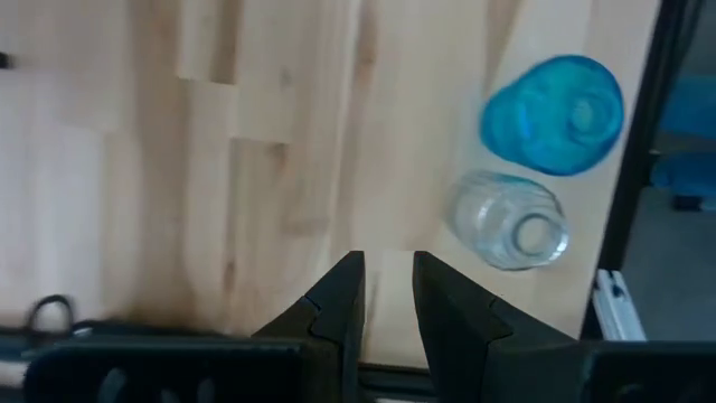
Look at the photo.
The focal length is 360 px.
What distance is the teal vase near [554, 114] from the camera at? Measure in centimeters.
~20.5 centimeters
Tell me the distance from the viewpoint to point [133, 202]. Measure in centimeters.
~29.0 centimeters
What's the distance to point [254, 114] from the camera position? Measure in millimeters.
~282 millimeters
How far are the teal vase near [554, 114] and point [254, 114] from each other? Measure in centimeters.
~20.9 centimeters
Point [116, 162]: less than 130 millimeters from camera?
no
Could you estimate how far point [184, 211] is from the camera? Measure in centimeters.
~29.2 centimeters
